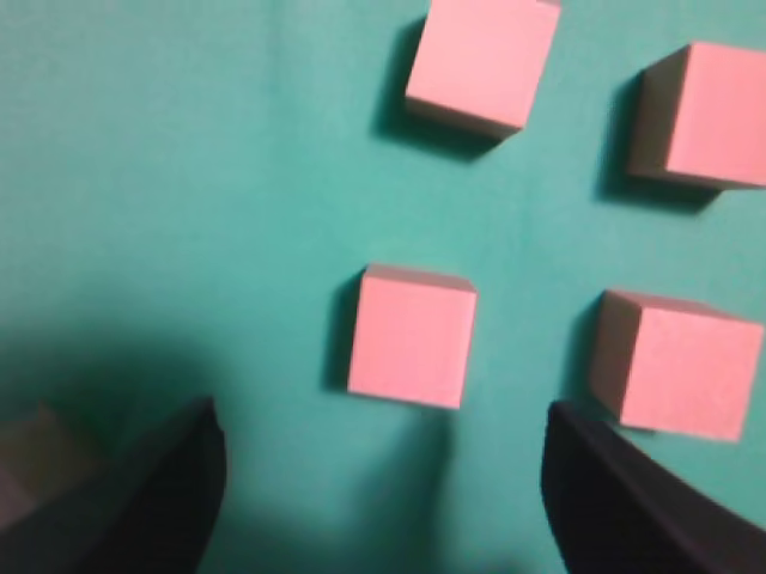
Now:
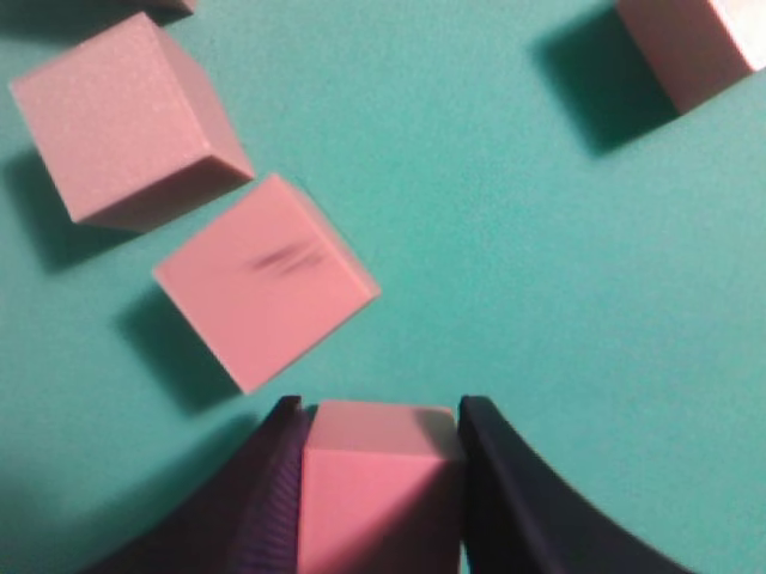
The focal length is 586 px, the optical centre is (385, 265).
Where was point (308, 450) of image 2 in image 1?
moved
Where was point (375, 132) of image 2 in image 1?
out of view
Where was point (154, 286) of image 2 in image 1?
out of view
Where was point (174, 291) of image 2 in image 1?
out of view
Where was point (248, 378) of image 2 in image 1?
out of view
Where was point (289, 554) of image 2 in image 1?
on the gripper
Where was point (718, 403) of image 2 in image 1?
out of view
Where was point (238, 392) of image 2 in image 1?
out of view
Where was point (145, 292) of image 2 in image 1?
out of view
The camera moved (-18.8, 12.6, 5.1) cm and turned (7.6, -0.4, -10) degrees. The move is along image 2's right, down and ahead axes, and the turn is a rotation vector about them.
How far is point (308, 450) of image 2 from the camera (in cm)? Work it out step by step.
Same point in image 1: it moved, so can't triangulate
Estimated depth ≈ 10.1 cm
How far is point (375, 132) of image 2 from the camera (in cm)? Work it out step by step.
Same point in image 1: out of view, so can't triangulate
Estimated depth ≈ 13.8 cm
